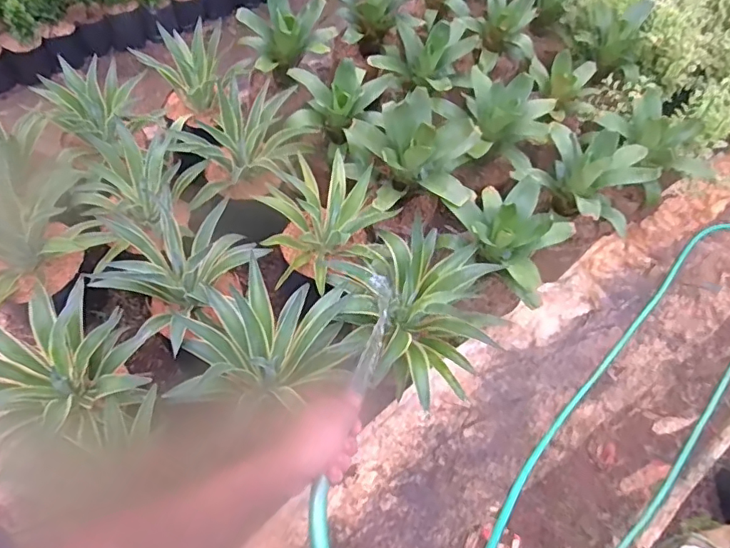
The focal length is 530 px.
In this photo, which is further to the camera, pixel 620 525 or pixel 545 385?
pixel 545 385

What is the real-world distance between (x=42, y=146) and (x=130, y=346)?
80.7 cm

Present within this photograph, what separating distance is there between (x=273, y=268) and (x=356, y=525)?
79.2 cm

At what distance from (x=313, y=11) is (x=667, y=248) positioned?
58.91 inches

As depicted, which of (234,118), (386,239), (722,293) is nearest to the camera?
(386,239)

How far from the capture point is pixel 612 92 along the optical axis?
1.98m

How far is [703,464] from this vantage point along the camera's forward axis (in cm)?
153.7

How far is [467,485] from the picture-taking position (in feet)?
4.83

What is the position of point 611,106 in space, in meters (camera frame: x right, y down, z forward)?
(0.879, -0.602, 1.990)

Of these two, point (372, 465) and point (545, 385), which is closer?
point (372, 465)

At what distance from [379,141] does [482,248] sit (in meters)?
0.41

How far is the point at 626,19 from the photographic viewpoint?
196.7 cm

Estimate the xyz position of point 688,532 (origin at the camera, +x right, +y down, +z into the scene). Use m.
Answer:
(0.768, 0.620, 1.328)

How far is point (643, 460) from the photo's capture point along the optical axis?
5.108ft

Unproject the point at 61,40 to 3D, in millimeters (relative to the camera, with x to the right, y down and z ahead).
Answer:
(-1215, -934, 2022)

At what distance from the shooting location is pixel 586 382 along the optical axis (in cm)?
168.3

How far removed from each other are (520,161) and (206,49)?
3.449ft

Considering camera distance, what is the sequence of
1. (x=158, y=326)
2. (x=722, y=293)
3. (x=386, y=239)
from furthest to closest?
(x=722, y=293), (x=386, y=239), (x=158, y=326)

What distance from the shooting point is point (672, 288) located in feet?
6.29

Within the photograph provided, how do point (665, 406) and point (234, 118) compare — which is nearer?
point (234, 118)

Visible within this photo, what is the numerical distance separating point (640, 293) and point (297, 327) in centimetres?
129.2

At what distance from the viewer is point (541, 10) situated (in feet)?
7.00

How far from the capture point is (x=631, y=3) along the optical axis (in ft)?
6.61
